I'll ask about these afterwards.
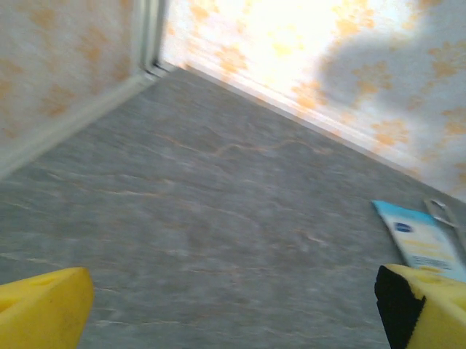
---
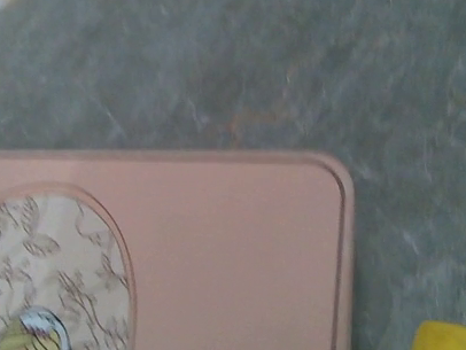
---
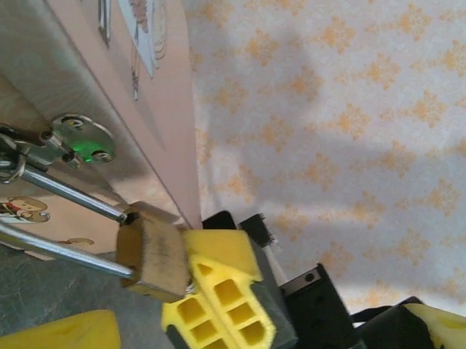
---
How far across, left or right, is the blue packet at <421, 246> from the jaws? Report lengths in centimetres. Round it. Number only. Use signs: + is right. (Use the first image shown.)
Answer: 22
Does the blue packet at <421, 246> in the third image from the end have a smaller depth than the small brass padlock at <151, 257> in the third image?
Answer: no
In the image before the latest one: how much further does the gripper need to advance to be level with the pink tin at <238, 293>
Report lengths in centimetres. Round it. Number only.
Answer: 5
